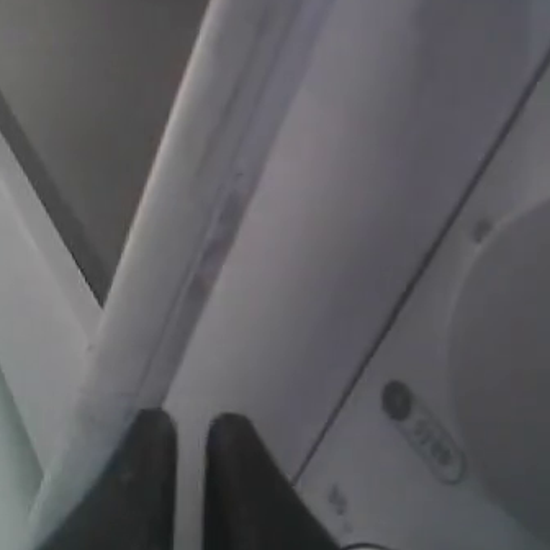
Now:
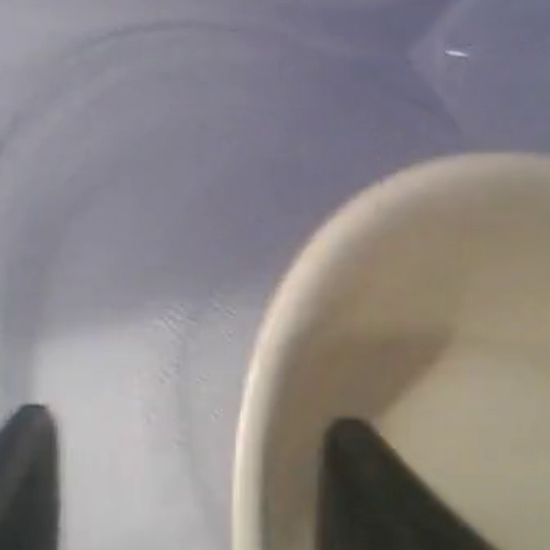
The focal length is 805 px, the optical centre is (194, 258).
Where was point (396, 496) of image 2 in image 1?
on the gripper
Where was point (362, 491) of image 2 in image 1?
on the gripper
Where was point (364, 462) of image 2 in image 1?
on the gripper
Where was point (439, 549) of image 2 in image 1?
on the gripper
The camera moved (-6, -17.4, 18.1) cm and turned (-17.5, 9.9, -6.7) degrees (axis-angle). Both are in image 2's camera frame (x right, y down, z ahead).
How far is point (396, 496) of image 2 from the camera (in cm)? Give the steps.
Same point in image 1: it moves with the camera, so can't triangulate
Depth ≈ 9.4 cm
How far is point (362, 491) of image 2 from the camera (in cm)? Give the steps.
Same point in image 1: it moves with the camera, so can't triangulate
Depth ≈ 9.3 cm
